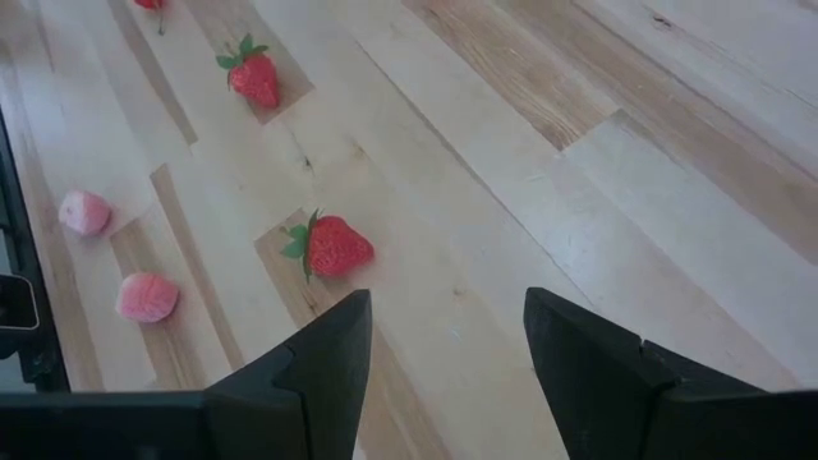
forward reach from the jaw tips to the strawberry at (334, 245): 11 cm.
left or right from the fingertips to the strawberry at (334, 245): Left.
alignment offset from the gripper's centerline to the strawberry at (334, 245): 5 cm left / 3 cm down.
